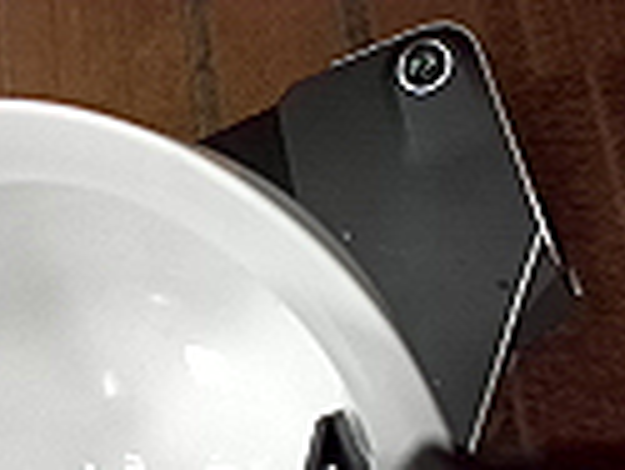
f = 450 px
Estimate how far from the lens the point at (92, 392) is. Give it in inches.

6.1 inches

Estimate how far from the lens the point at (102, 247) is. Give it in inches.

5.8 inches

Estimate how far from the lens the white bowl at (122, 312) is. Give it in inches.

6.1 inches

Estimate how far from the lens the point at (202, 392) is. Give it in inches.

6.1 inches

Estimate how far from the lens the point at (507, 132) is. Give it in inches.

16.4 inches

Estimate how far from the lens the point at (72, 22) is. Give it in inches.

42.5 inches

